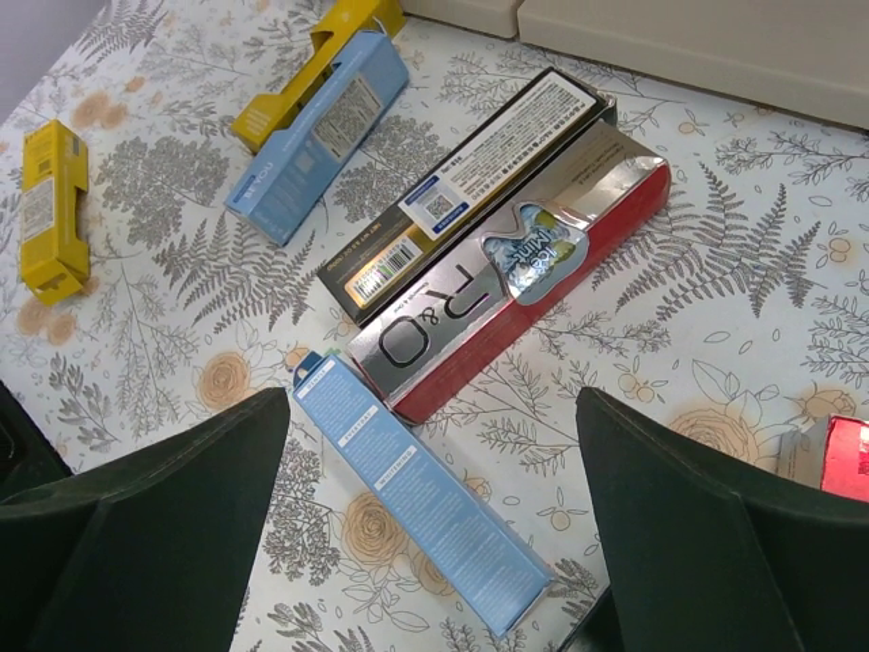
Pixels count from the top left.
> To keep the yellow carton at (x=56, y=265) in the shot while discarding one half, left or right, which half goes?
right
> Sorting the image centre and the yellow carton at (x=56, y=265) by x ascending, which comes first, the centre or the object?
the object
